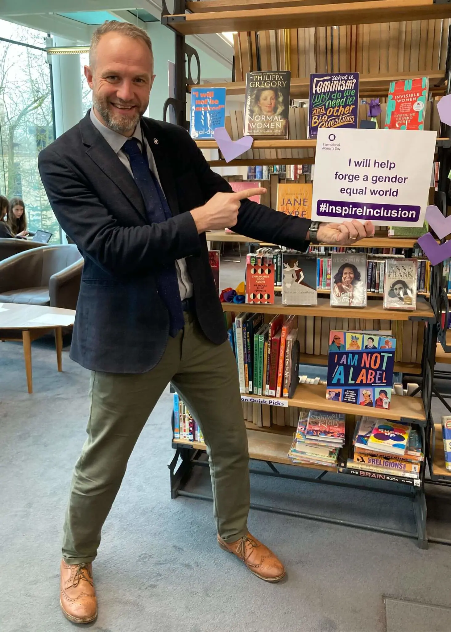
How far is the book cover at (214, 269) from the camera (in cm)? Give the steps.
Endpoints: (214, 250), (217, 293)
Physical size ≈ 18.4 cm
Size in the image = √((217 − 214)² + (293 − 250)²) = 43 px
Focal length ≈ 510 px
Distance = focal length × physical size / size in the image = 510 × 18.4 / 43 = 218.2 cm
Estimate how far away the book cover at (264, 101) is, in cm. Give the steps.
Endpoints: (268, 71), (265, 138)
Physical size ≈ 25.3 cm
Size in the image = √((268 − 265)² + (138 − 71)²) = 67 px
Distance = focal length × physical size / size in the image = 510 × 25.3 / 67 = 192.6 cm
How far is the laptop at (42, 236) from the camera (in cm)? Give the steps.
Endpoints: (33, 235), (50, 238)
Physical size ≈ 20.0 cm
Size in the image = √((50 − 33)² + (238 − 235)²) = 17 px
Distance = focal length × physical size / size in the image = 510 × 20.0 / 17 = 600.0 cm
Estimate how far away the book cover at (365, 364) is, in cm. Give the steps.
Endpoints: (360, 332), (360, 405)
Physical size ≈ 29.9 cm
Size in the image = 405 − 332 = 73 px
Distance = focal length × physical size / size in the image = 510 × 29.9 / 73 = 208.9 cm
